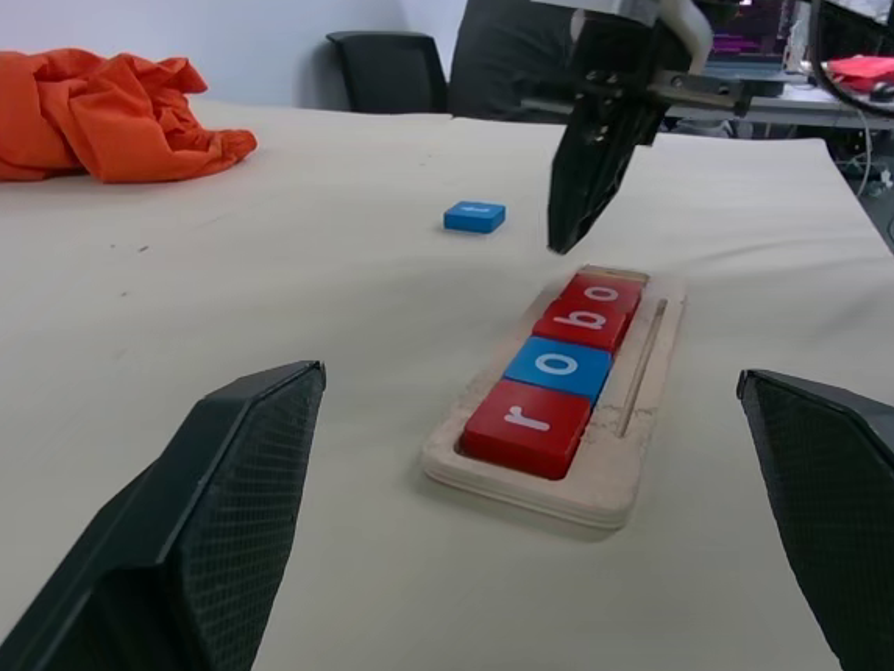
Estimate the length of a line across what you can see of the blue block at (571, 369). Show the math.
Physical size ≈ 3.0 cm
Edge pixels: (518, 353), (605, 380)
Size in pixels = √((605 - 518)² + (380 - 353)²) = 91 px
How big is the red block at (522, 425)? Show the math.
Physical size ≈ 3.0 cm
Edge pixels: (474, 413), (578, 441)
Size in pixels = √((578 - 474)² + (441 - 413)²) = 108 px
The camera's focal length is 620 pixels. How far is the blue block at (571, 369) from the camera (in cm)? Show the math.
Distance from the camera = focal length × physical size / size in pixels = 620 × 3.0 / 91 = 20.4 cm
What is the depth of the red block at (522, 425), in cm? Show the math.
Distance from the camera = focal length × physical size / size in pixels = 620 × 3.0 / 108 = 17.2 cm
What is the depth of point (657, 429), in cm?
19.4
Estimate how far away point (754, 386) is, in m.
0.100
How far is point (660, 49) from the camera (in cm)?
25.1
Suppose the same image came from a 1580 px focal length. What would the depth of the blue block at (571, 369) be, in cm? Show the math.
Distance from the camera = focal length × physical size / size in pixels = 1580 × 3.0 / 91 = 52.1 cm
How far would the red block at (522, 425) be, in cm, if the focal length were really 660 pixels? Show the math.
Distance from the camera = focal length × physical size / size in pixels = 660 × 3.0 / 108 = 18.3 cm
